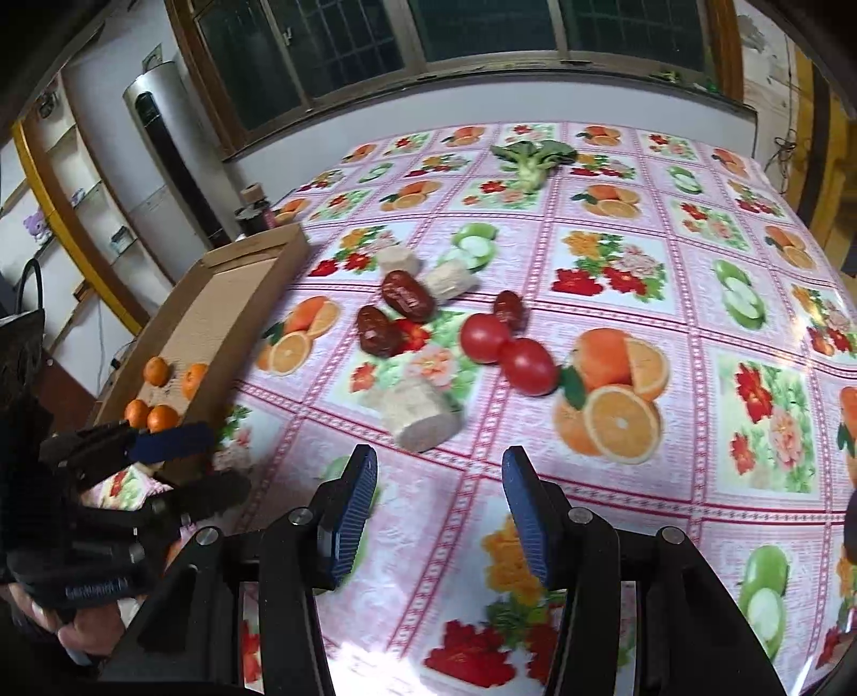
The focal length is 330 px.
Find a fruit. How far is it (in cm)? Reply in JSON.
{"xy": [623, 426], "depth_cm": 15.6}
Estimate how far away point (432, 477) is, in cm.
16.7
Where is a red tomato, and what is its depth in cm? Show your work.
Pixel: (528, 365)
Edge pixels: (512, 341), (545, 393)
Size in the image = √((545 − 512)² + (393 − 341)²) = 62 px
Actual size ≈ 3.3 cm
Distance from the camera = focal length × actual size ÷ size in the image = 330 × 3.3 ÷ 62 = 17.6 cm
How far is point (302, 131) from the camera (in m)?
1.29
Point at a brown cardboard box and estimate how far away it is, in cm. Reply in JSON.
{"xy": [212, 317], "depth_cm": 32.0}
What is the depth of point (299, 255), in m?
0.33
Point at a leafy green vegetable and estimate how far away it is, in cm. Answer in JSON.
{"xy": [534, 160], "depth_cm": 33.3}
